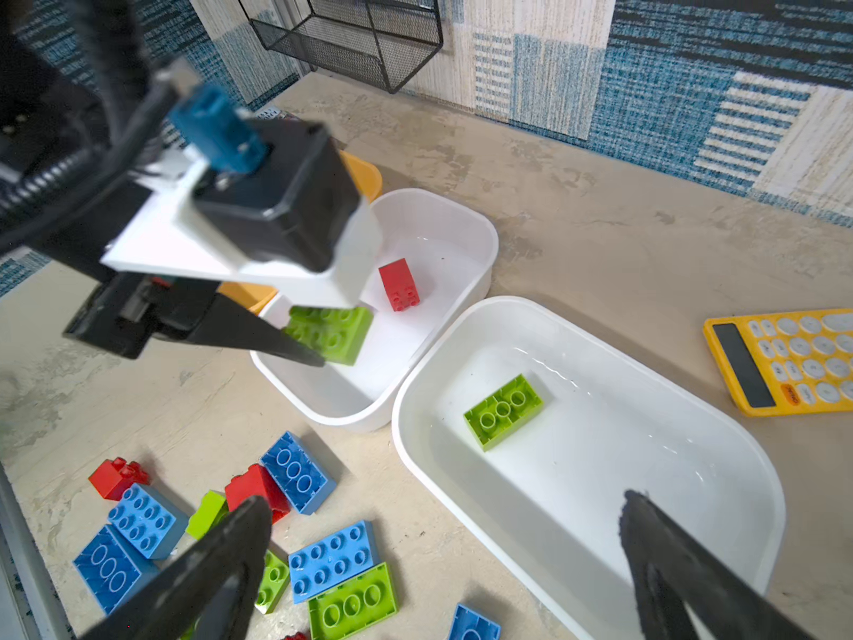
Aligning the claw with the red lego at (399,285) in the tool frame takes 4.5 centimetres left and 6.0 centimetres down.
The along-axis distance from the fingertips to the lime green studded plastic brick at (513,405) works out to 18.2 centimetres.
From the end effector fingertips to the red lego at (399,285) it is 30.4 centimetres.
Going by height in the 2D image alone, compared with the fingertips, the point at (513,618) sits lower.
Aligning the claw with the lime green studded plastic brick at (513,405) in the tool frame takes 6.1 centimetres right and 11.7 centimetres down.
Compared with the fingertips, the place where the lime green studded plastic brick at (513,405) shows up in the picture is higher.
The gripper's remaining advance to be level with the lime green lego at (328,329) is 12.1 centimetres.
